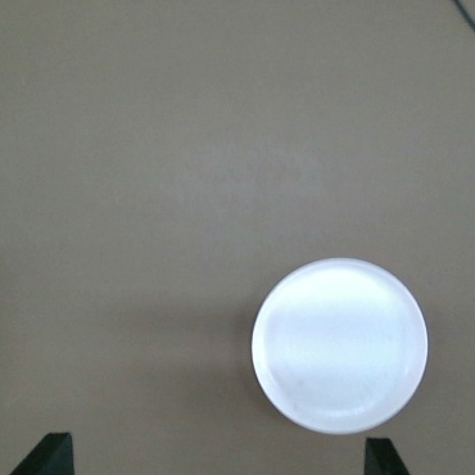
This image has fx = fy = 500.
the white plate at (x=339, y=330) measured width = 18.6 cm
